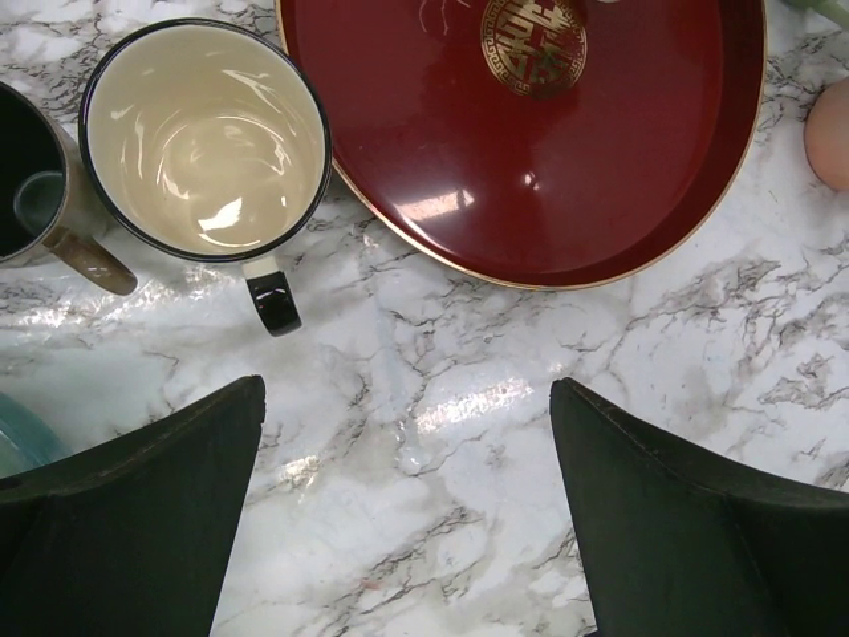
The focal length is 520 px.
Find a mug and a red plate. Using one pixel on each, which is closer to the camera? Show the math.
Mug: pixel (204, 133), depth ~ 26.5 cm
Red plate: pixel (544, 142), depth ~ 31.6 cm
Comparison: 26.5 < 31.6
Answer: mug
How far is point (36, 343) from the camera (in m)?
0.26
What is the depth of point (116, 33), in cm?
25.7
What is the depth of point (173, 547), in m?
0.10
